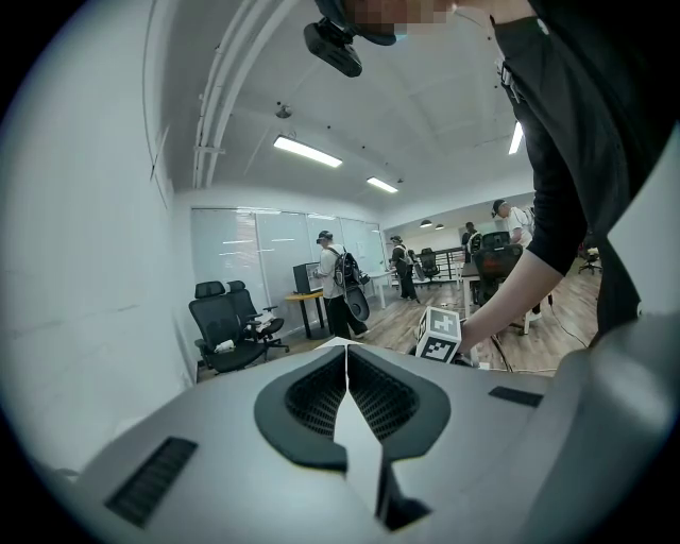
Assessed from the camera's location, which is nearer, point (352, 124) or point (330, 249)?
point (330, 249)

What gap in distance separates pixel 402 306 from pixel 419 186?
3.708m

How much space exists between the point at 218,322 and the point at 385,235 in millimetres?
5270

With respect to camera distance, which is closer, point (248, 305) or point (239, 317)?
point (239, 317)

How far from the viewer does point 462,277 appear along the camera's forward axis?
5.240 feet

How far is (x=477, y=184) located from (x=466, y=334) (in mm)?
5196

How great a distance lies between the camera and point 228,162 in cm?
219.2

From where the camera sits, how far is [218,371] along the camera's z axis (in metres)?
1.015

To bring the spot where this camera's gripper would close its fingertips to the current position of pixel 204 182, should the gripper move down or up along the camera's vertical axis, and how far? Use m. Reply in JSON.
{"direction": "up", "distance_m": 1.430}

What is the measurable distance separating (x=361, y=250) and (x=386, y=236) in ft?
4.640

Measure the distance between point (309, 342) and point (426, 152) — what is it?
5.041 meters

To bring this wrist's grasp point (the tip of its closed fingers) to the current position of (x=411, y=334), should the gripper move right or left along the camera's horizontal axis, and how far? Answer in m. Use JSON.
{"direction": "right", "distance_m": 0.972}

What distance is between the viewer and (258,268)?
8.433 feet

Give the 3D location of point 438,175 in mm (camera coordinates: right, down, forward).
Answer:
(2841, -2752, 3940)

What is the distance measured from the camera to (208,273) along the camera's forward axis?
1.979m

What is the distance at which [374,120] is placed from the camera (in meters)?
2.377

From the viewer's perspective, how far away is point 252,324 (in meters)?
1.587

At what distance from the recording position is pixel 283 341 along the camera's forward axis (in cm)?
251.1

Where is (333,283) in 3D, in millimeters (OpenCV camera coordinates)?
(-121, 192, 2077)

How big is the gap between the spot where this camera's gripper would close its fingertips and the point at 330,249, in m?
2.007

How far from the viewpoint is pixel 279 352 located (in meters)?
2.116

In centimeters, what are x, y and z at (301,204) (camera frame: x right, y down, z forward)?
(-91.1, -142.3, 335.3)

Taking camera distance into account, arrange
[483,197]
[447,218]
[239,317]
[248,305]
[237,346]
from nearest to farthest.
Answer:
[237,346], [239,317], [248,305], [483,197], [447,218]

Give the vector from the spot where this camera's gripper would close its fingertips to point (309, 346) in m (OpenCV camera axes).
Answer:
(-0.499, 1.131, 2.136)

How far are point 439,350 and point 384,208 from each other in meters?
5.699

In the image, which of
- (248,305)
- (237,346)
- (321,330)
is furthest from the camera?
(321,330)

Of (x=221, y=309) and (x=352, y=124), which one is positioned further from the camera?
(x=352, y=124)
